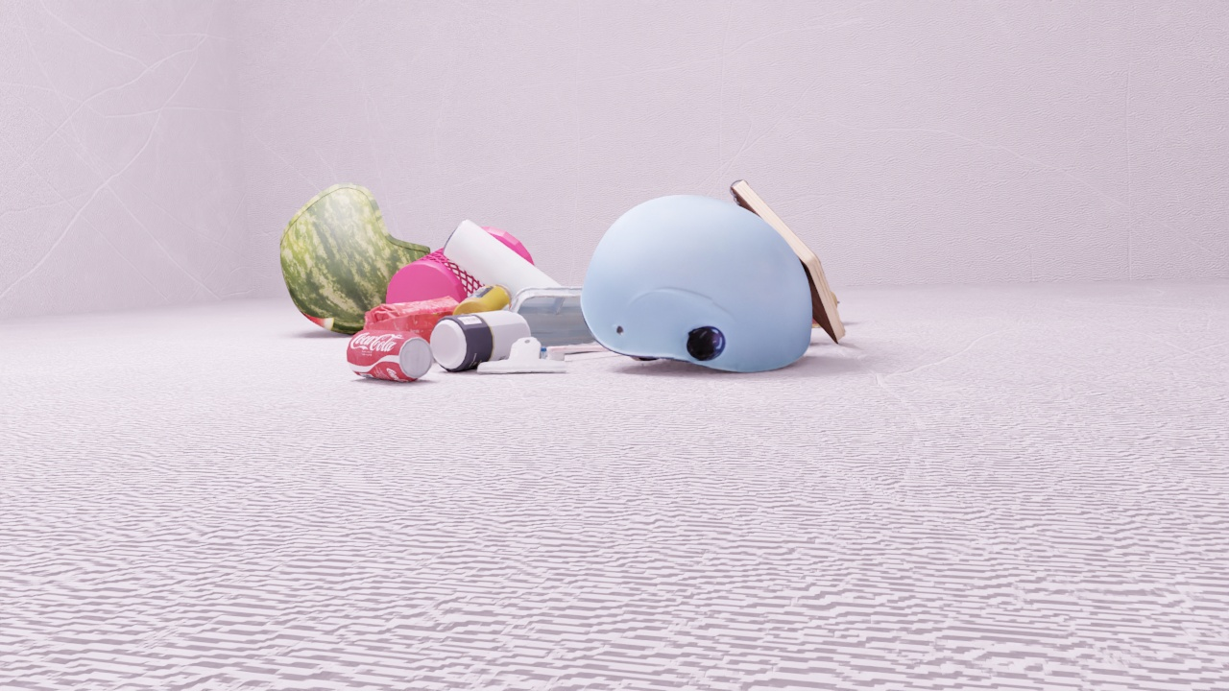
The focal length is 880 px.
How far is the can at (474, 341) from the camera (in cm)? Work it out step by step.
Edge pixels: (430, 344), (531, 333)
Real size ≈ 12.0 cm
Size in pixels = sqrt((531 - 430)^2 + (344 - 333)^2) = 102 px
Distance from the camera = focal length * real size / size in pixels = 880 * 12.0 / 102 = 103.5 cm
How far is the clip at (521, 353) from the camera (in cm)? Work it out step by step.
Edge pixels: (477, 368), (566, 367)
Real size ≈ 10.0 cm
Size in pixels = sqrt((566 - 477)^2 + (368 - 367)^2) = 89 px
Distance from the camera = focal length * real size / size in pixels = 880 * 10.0 / 89 = 98.9 cm
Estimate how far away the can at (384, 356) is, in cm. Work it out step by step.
Edge pixels: (346, 354), (433, 360)
Real size ≈ 9.5 cm
Size in pixels = sqrt((433 - 346)^2 + (360 - 354)^2) = 87 px
Distance from the camera = focal length * real size / size in pixels = 880 * 9.5 / 87 = 96.1 cm
